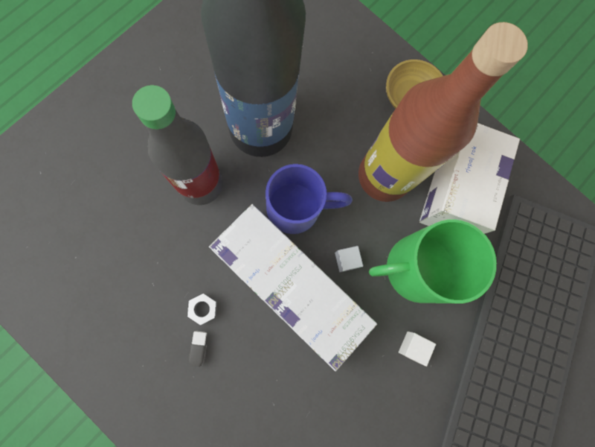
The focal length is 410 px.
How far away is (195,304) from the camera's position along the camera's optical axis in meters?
0.517

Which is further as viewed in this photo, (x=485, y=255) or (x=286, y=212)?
(x=286, y=212)

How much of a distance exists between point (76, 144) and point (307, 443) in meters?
0.488

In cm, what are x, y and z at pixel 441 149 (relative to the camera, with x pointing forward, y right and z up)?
(38.0, 13.2, 6.8)

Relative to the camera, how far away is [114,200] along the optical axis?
0.545 m

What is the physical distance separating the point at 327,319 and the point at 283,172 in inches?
7.09

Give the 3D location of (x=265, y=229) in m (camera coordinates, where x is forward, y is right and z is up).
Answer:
(0.483, -0.037, -0.007)

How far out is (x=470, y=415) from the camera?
51.0cm

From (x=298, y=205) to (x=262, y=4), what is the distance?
0.286m

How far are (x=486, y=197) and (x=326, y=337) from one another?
25.2 centimetres

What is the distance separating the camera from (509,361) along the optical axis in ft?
1.713

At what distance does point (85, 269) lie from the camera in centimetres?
52.7

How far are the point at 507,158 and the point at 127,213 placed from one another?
48.6 cm

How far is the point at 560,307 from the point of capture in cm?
53.9

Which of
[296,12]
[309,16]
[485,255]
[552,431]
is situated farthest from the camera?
[309,16]

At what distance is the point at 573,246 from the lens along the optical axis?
0.555m

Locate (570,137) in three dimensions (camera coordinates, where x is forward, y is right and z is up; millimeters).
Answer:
(1399, 923, 290)

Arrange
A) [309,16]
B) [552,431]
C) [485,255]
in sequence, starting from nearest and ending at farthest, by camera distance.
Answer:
[485,255] → [552,431] → [309,16]

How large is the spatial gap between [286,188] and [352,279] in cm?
15.0

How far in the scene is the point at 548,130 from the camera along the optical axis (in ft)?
4.591

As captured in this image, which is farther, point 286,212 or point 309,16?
point 309,16

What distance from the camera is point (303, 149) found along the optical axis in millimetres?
575

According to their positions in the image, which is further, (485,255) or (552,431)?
(552,431)
